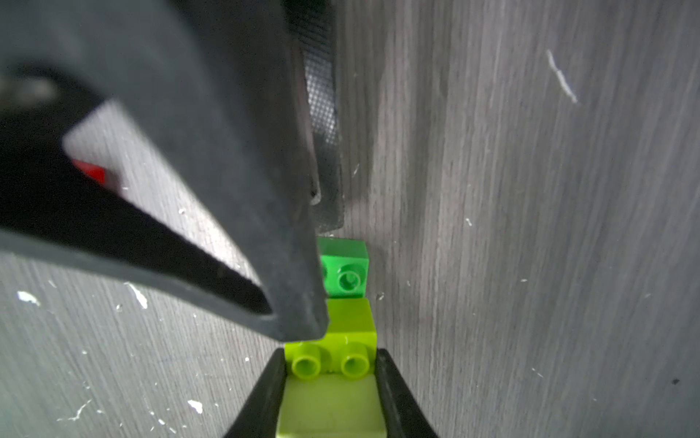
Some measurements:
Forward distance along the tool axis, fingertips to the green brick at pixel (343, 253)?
2.1 centimeters.
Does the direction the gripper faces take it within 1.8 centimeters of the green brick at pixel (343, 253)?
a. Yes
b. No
b
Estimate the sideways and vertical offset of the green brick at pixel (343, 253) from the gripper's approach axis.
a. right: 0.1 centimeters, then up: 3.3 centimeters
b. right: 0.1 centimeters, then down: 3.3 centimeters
a
